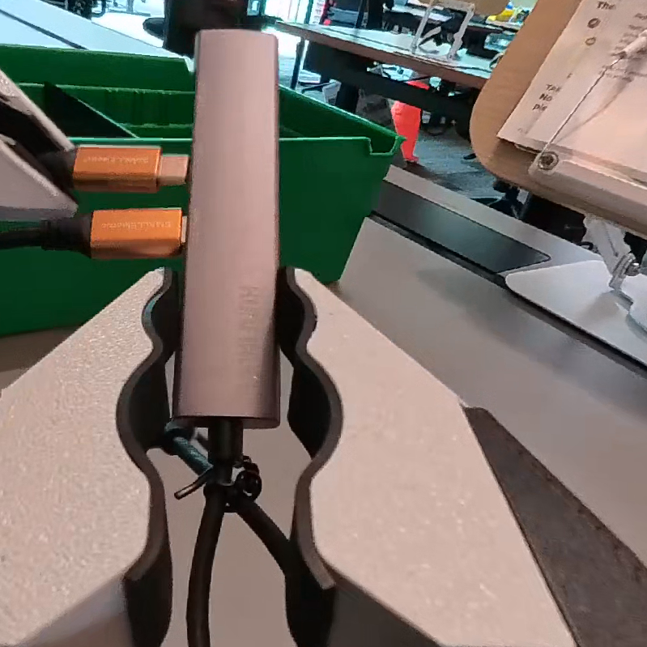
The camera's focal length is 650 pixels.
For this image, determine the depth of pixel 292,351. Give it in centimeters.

12.8 centimeters.

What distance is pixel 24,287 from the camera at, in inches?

11.5 inches.

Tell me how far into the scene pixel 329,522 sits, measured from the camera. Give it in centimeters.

7.6 centimeters.

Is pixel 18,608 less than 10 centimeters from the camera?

Yes.

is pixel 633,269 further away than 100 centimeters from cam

No.

